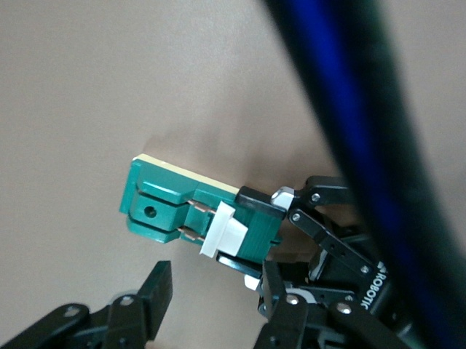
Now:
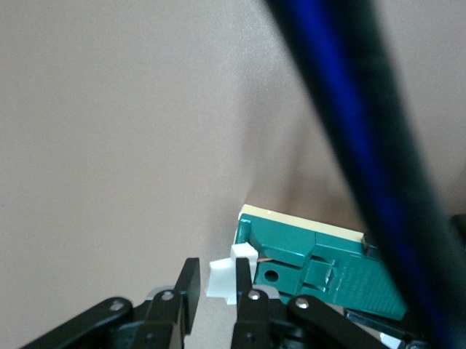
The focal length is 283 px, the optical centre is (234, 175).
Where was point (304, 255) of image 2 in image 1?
[181, 194]
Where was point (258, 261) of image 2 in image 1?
[139, 196]
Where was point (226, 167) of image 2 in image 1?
[128, 116]
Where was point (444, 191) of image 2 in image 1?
[310, 159]
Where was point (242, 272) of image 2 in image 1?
on the gripper
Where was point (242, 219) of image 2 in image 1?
[134, 162]
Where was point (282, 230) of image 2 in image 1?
[169, 175]
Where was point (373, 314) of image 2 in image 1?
[242, 258]
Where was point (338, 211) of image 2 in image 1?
[226, 168]
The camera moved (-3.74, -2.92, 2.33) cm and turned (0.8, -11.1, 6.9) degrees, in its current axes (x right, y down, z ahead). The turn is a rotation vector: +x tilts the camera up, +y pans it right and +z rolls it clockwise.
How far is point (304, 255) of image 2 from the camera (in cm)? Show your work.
In image 1: (181, 194)
Lens distortion: small
With the camera's turn undone = (181, 194) rotated by (-0.8, 11.1, -6.9) degrees = (239, 200)
Parallax in x = 239 - 304 = -65 px
Pixels from centre = 239 - 234 = 5 px
Depth = (focal length * move right - pixels from centre * move ahead) / parallax = (283 * (-3.74) - 5 * 2.33) / (-65) = (-1058.42 - 11.65) / (-65) = -1070.07 / (-65) = 16.5 cm
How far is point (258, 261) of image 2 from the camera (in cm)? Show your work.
In image 1: (139, 196)
Lens distortion: small
With the camera's turn undone = (139, 196) rotated by (-0.8, 11.1, -6.9) degrees = (200, 207)
Parallax in x = 200 - 258 = -58 px
Pixels from centre = 200 - 234 = -34 px
Depth = (focal length * move right - pixels from centre * move ahead) / parallax = (283 * (-3.74) - (-34) * 2.33) / (-58) = (-1058.42 - (-79.22)) / (-58) = -979.2 / (-58) = 16.9 cm
